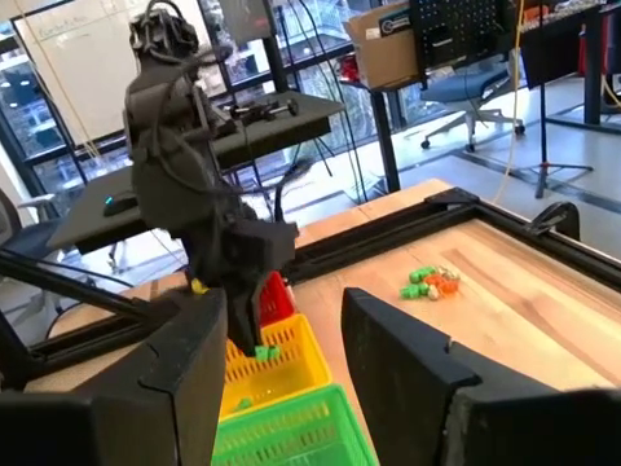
- fingertip-to-yellow tray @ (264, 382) distance: 39.0 centimeters.
